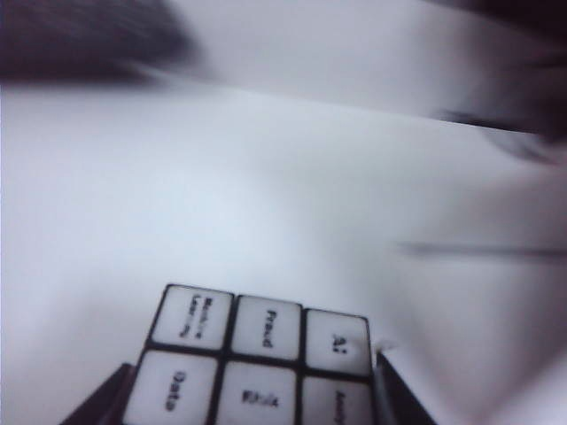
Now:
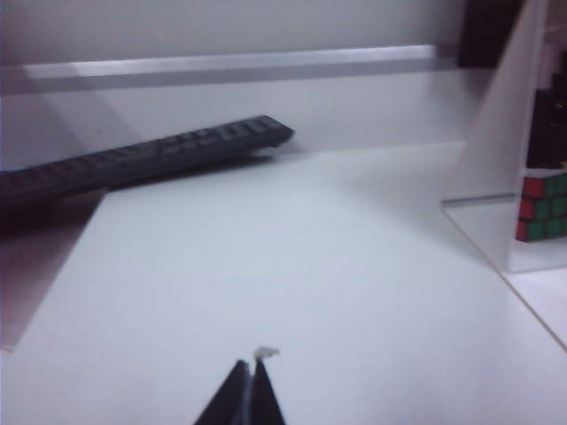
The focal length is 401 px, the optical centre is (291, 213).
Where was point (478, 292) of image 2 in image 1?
out of view
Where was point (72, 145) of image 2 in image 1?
out of view
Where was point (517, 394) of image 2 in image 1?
out of view
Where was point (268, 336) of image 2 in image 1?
out of view
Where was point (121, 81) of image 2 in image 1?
out of view
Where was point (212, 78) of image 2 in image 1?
out of view
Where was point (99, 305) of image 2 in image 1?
out of view
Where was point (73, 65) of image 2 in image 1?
out of view
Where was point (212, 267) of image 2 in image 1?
out of view
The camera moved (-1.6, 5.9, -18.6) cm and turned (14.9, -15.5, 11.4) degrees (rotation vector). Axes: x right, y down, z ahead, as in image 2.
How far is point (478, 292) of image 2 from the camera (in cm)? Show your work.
In image 1: out of view, so can't triangulate
Estimated depth ≈ 27.8 cm
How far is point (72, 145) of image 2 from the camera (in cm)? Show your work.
In image 1: out of view, so can't triangulate
Estimated depth ≈ 58.3 cm
